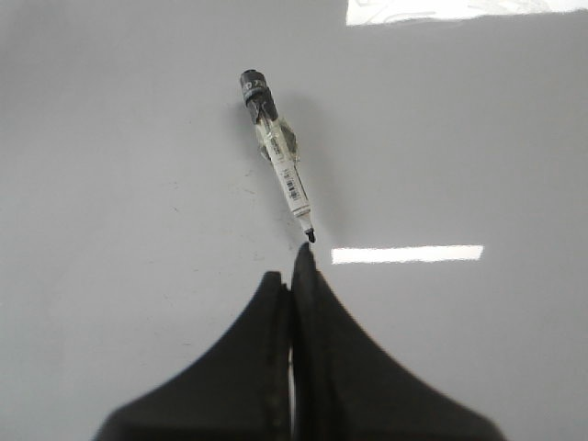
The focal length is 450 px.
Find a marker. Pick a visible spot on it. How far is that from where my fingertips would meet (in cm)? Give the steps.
Where the fingertips would meet: at (293, 330), depth ≈ 11.6 cm
Marker: at (277, 138), depth ≈ 33.1 cm
Ahead = object depth - fingertip depth = 33.1 - 11.6 = 21.5 cm
Right of the fingertips ≈ -1.3 cm
Down from the fingertips ≈ -8.0 cm
Total distance = √(ahead² + right² + down²) = √(21.5² + (-1.3)² + (-8.0)²) = 23.0 cm
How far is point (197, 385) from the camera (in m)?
0.063
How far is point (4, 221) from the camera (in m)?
0.351
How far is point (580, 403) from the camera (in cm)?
31.0
